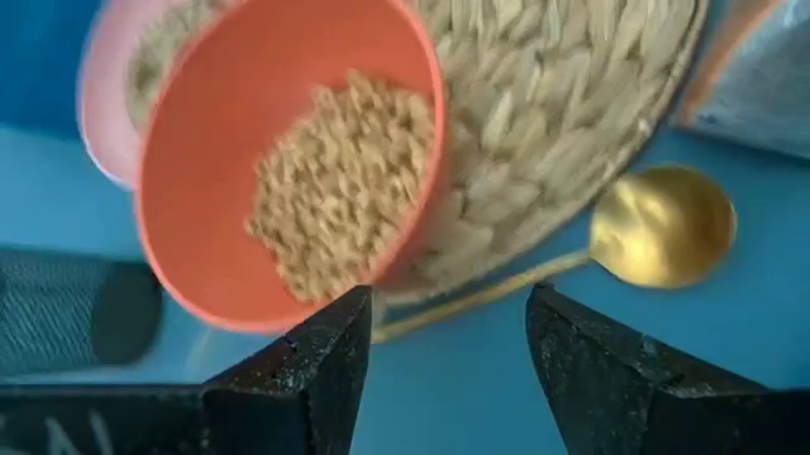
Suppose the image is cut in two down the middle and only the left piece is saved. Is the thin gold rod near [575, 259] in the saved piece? No.
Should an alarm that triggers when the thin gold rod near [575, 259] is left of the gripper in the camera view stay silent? Yes.
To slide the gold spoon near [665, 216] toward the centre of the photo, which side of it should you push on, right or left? Right.
